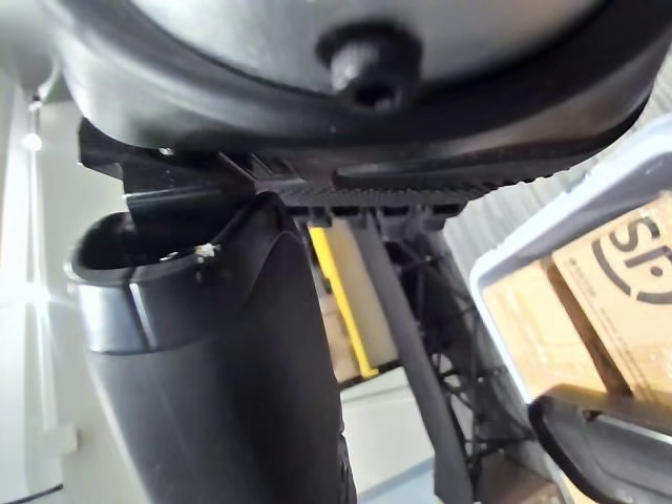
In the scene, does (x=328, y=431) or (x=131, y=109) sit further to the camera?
(x=328, y=431)

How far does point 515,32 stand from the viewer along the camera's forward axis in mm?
45

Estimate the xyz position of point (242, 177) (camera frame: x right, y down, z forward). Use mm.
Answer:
(-21, -17, 66)

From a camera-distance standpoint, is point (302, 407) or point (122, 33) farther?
point (302, 407)

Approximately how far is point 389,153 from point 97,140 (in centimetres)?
5.9

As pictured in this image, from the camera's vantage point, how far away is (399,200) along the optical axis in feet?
0.268

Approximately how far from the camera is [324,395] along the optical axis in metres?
0.081

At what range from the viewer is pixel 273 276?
6.3cm

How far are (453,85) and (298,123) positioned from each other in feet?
0.086

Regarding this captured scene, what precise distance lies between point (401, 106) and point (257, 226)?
1.35 inches

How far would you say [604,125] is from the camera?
2.28 inches

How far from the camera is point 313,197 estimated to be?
0.083 metres

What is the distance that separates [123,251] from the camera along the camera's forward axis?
67 mm

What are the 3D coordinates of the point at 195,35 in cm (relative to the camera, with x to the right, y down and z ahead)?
(-2.2, -3.3, 4.6)

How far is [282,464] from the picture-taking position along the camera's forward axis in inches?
2.63

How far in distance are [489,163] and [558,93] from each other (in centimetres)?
1.4

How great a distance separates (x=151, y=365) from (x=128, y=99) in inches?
1.77

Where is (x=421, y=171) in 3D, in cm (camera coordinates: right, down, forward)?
(1.6, -1.7, 6.4)

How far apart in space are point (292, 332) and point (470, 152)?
0.050m

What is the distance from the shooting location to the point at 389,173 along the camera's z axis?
0.066m
